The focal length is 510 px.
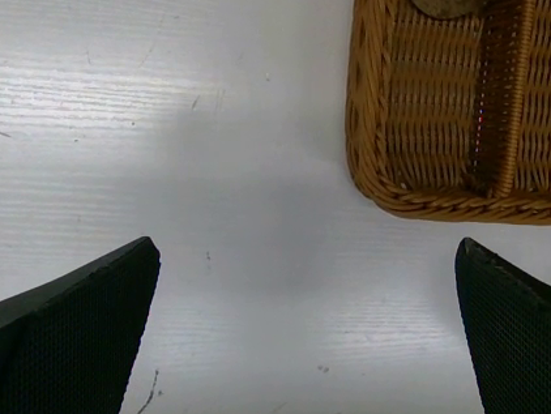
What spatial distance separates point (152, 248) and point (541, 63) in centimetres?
34.5

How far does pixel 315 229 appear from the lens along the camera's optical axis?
365 mm

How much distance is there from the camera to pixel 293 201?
35.9cm

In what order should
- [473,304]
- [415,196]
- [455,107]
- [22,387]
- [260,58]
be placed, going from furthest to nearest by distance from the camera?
1. [455,107]
2. [260,58]
3. [415,196]
4. [473,304]
5. [22,387]

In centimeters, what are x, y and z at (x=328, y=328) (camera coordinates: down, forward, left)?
(8.9, 37.9, -4.0)

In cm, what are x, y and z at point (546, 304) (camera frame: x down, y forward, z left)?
(1.8, 8.9, -4.9)

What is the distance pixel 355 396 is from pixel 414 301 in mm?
85

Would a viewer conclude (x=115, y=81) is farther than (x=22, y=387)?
Yes

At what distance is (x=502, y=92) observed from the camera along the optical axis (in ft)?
1.08

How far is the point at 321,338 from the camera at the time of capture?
14.92 inches

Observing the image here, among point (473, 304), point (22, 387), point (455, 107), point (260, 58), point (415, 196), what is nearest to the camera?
point (22, 387)

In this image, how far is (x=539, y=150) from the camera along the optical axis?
38.0 cm

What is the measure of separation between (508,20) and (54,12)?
0.939 ft

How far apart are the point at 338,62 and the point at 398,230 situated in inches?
5.12

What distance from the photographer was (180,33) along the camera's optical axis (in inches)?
12.91

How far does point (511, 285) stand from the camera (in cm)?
10.1

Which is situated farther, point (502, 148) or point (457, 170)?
point (457, 170)

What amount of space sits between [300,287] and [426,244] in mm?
101

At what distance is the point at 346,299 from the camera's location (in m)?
0.38

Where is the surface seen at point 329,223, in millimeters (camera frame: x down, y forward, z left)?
(12, 366, -39)

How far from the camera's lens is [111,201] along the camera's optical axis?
337mm

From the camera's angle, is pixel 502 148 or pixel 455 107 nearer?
pixel 502 148

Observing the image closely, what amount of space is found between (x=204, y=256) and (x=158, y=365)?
3.16 inches
